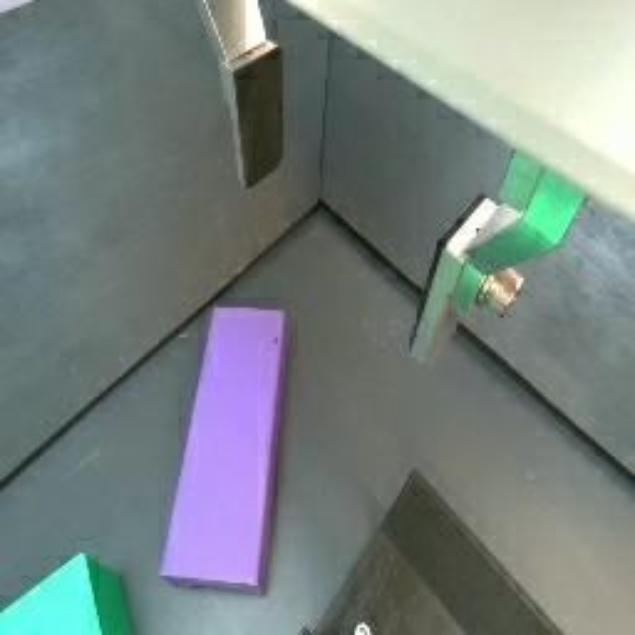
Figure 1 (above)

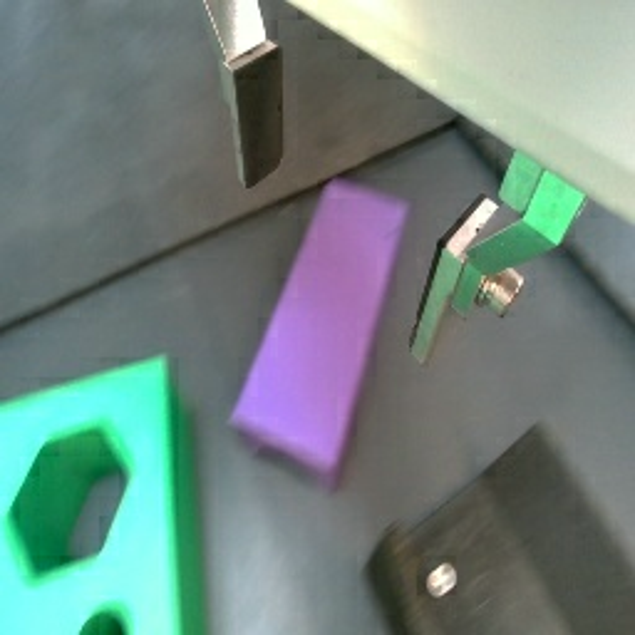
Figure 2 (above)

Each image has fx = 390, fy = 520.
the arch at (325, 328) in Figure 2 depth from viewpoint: 9.0 in
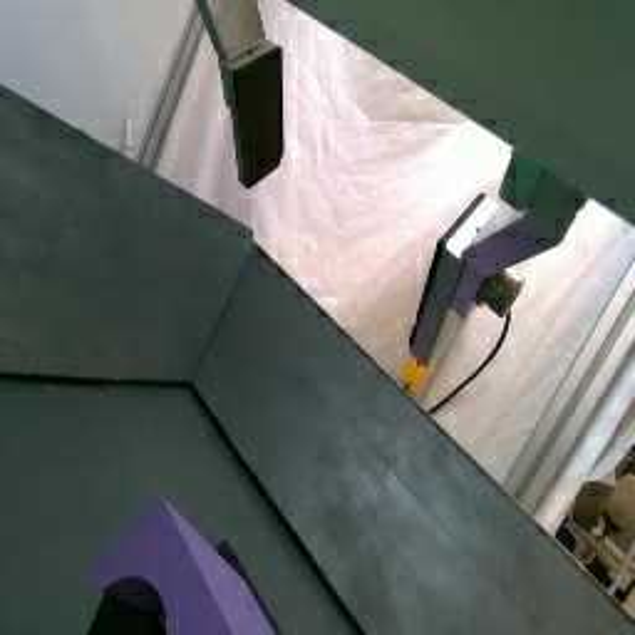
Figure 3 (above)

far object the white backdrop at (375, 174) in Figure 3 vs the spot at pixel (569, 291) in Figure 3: the white backdrop at (375, 174) in Figure 3
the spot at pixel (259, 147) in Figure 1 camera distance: 6.4 in
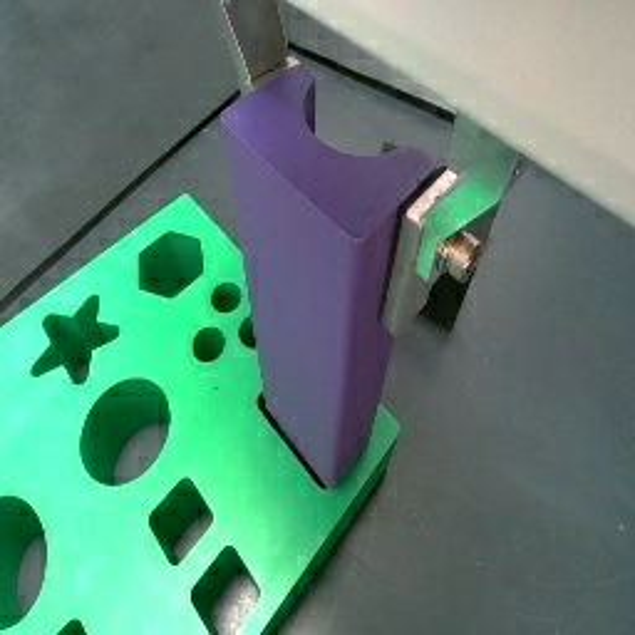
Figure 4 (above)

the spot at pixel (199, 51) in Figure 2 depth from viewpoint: 10.9 in
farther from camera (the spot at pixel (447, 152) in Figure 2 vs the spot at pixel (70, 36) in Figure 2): the spot at pixel (447, 152) in Figure 2
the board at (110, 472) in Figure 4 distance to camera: 10.4 in
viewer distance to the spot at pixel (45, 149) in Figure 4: 13.8 in
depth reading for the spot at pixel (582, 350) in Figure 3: 19.3 in
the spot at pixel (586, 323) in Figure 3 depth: 19.7 in
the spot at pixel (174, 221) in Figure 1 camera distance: 13.1 in
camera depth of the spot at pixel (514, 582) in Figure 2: 7.8 in
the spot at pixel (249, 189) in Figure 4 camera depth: 5.2 in
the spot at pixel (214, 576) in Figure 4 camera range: 8.4 in
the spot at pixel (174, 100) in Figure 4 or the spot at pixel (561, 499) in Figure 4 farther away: the spot at pixel (174, 100) in Figure 4
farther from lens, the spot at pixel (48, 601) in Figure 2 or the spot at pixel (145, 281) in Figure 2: the spot at pixel (145, 281) in Figure 2
